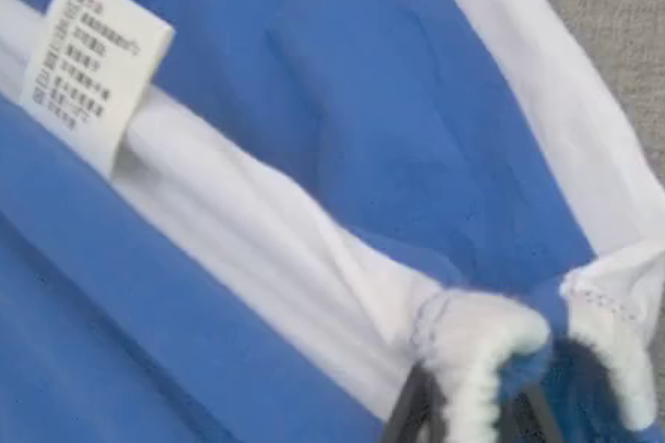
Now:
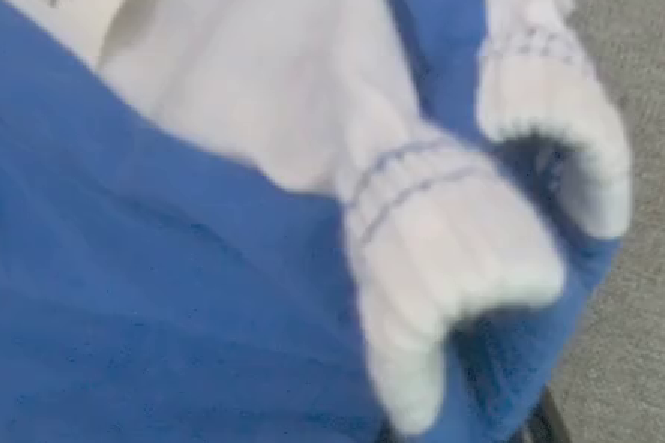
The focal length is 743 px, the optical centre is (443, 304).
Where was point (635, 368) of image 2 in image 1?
out of view
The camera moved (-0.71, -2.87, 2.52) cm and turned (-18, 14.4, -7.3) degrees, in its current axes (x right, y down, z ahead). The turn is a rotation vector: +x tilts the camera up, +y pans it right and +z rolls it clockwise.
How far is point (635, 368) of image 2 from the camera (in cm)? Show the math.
In image 1: out of view, so can't triangulate
Depth by eye: about 12.2 cm
